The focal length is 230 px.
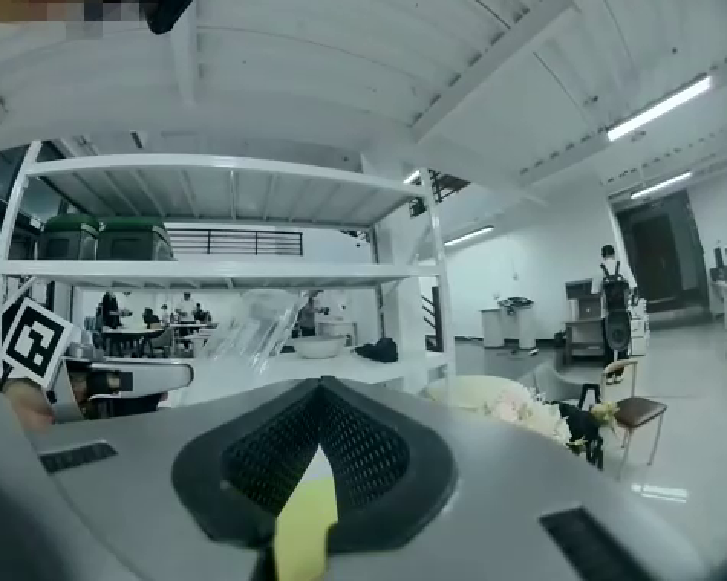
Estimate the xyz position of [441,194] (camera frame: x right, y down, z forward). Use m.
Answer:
(1.727, -2.007, 4.702)

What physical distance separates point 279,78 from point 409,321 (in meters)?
1.973

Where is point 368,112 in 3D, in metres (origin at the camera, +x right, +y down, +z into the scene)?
(0.098, -1.561, 1.711)

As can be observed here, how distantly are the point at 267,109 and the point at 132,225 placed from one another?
4.399ft

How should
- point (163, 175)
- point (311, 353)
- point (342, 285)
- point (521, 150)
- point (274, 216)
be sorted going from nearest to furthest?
point (163, 175) → point (311, 353) → point (274, 216) → point (342, 285) → point (521, 150)

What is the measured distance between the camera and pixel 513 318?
13.594 feet

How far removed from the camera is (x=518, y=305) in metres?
3.950

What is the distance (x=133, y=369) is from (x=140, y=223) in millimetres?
901

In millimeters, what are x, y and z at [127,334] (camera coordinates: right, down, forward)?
(-3327, 741, 2279)

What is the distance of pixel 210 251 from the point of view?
573.8 centimetres

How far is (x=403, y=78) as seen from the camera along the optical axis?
136.7cm

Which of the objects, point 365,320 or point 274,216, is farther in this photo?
point 365,320

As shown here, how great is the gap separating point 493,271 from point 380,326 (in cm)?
408.1

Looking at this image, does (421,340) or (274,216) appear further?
(421,340)

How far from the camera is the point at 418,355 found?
1.148 metres

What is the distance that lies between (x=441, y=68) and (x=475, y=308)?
471.2cm

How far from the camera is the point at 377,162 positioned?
1.690 metres

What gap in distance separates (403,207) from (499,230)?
3.850 meters

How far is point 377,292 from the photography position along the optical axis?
5.469 feet

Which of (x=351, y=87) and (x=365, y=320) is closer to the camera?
(x=351, y=87)

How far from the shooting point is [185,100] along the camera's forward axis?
0.948 m

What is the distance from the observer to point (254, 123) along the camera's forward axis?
130.6 cm

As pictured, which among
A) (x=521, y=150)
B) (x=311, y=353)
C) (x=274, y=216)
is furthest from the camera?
(x=521, y=150)
